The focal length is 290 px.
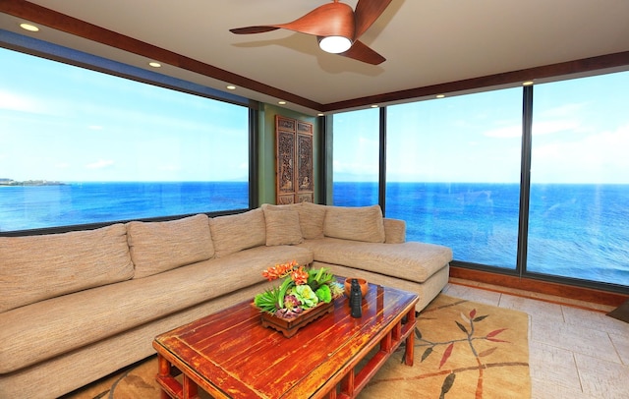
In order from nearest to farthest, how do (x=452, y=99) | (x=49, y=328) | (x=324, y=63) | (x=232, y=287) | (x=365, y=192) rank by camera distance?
1. (x=49, y=328)
2. (x=232, y=287)
3. (x=324, y=63)
4. (x=452, y=99)
5. (x=365, y=192)

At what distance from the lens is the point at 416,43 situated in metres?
2.55

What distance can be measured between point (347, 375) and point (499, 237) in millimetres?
3415

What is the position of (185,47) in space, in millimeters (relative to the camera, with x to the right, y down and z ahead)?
(-1177, -1383, 2658)

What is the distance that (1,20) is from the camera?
80.7 inches

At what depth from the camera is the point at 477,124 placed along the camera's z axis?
157 inches

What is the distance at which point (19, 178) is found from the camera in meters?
2.45

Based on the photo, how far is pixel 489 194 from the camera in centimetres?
397

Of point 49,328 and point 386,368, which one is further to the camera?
point 386,368

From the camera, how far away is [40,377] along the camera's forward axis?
1.60 metres

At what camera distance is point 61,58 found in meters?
2.58

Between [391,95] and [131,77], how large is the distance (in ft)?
10.3

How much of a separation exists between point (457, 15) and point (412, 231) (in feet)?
10.8

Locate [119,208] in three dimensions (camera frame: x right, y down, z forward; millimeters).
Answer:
(-2069, 99, 3096)

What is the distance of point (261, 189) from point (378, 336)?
318 centimetres

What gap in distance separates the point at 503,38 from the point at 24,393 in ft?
13.3

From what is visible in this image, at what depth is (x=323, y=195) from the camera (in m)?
5.46

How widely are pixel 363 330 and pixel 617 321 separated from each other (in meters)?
2.81

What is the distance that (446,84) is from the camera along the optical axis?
362 cm

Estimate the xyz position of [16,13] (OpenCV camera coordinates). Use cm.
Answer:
(-200, -125, 196)

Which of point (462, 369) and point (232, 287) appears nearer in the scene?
point (462, 369)

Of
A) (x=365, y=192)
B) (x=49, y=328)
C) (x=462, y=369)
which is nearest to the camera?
(x=49, y=328)

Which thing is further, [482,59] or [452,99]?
[452,99]
